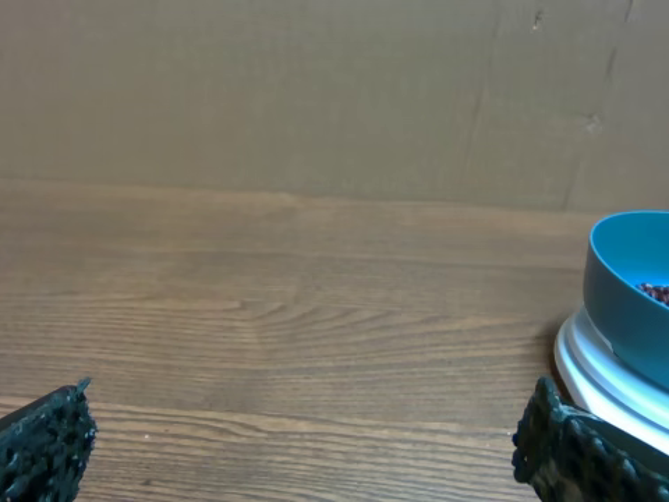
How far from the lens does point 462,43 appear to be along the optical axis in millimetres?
536

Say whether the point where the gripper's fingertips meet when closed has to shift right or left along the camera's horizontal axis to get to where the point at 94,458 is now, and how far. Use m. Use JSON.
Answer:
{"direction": "left", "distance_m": 0.137}

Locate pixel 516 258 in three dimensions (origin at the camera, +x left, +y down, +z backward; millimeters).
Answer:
(-198, 8, -503)

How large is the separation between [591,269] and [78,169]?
24.49 inches

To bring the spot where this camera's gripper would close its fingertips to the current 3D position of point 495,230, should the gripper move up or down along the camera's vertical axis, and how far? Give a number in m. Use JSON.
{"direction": "up", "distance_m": 0.058}

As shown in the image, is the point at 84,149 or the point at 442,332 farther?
the point at 84,149

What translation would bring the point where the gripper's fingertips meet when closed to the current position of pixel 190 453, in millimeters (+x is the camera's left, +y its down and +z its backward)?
(82, 88, -173)

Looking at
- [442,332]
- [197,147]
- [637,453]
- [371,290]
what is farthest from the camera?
[197,147]

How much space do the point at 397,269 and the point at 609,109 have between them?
353mm

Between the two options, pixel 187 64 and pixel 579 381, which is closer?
pixel 579 381

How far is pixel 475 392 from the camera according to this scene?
1.076ft

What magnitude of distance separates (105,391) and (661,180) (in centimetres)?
69.4

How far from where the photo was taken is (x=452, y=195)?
24.71 inches

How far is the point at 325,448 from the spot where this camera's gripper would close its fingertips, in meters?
0.204

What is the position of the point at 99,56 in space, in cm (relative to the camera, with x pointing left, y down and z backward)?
(28.9, -23.9, -54.2)

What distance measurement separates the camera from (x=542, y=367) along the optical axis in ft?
1.169

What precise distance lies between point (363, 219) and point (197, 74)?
0.894ft

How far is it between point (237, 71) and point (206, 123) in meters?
0.078

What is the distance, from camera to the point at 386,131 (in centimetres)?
58.6

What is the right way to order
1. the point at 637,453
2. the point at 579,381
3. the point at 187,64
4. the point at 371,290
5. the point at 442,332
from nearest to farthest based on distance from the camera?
the point at 637,453 < the point at 579,381 < the point at 442,332 < the point at 371,290 < the point at 187,64

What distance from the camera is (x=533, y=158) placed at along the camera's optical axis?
601 millimetres

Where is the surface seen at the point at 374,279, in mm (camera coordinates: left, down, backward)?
(-38, 28, -448)

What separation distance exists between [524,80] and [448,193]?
16.4 centimetres

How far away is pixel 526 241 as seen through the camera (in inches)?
21.16

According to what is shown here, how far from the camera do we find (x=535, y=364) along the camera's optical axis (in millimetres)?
359

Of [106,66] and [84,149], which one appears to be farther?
[84,149]

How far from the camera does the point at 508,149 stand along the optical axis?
1.956ft
